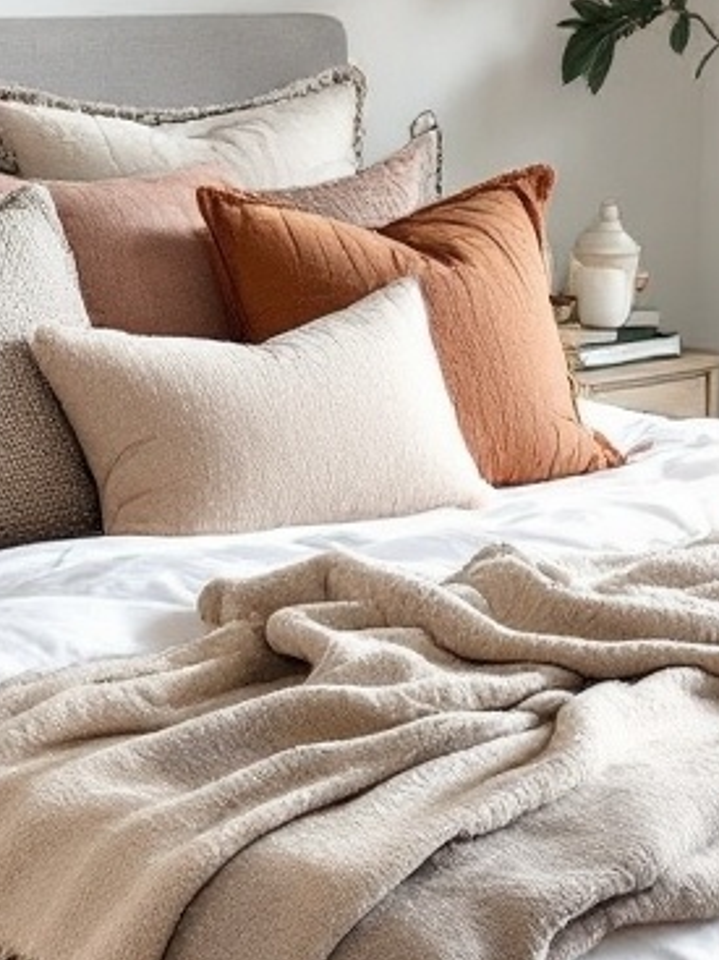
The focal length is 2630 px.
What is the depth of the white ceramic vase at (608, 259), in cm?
464.5
